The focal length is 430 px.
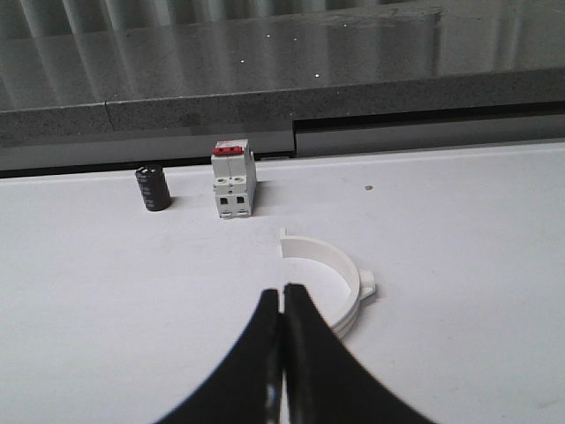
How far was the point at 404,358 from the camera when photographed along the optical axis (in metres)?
0.299

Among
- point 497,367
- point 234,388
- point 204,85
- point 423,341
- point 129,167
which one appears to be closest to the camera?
point 234,388

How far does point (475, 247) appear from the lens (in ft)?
1.279

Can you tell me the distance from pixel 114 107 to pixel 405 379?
0.446 metres

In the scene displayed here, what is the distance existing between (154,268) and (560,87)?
0.482 meters

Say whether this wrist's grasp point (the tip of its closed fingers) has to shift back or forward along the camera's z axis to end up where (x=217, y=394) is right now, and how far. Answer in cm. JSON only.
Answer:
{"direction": "back", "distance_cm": 4.8}

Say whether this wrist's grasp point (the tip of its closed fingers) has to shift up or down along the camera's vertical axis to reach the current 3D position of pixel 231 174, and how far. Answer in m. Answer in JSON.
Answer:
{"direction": "up", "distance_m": 0.061}

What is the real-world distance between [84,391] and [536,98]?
535 mm

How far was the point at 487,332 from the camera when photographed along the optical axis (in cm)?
31.0

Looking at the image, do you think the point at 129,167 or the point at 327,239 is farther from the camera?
the point at 129,167

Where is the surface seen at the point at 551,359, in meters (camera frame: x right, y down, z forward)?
(0.178, 0.103, 0.287)

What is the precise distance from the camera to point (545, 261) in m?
0.367

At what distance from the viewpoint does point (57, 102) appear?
55.5 centimetres

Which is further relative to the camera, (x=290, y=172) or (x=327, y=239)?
(x=290, y=172)

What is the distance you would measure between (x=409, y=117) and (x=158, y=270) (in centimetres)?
35.9

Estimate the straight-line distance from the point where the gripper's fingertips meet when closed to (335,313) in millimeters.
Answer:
205

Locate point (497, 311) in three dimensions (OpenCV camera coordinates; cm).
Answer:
(16.2, 8.1, 32.6)

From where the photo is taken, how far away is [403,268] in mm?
376

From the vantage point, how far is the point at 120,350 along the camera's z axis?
1.080ft

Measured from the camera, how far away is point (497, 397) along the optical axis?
0.880 ft

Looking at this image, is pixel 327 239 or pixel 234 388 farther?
pixel 327 239

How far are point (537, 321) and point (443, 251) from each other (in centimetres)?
9.5

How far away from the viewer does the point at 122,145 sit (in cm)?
58.6

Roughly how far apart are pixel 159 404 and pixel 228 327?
0.073m

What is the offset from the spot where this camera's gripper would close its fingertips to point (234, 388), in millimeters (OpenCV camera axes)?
(-10, -2, -47)

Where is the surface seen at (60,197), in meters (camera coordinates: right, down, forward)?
(-0.274, -0.005, 0.548)

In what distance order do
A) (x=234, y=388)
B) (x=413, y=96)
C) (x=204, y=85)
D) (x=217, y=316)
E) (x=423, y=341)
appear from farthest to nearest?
1. (x=204, y=85)
2. (x=413, y=96)
3. (x=217, y=316)
4. (x=423, y=341)
5. (x=234, y=388)
